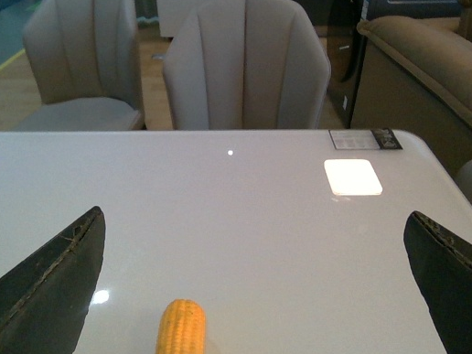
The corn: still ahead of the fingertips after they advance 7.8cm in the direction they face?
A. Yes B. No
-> A
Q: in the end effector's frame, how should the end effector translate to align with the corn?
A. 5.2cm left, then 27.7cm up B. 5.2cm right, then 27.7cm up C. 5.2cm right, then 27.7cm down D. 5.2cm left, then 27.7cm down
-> D
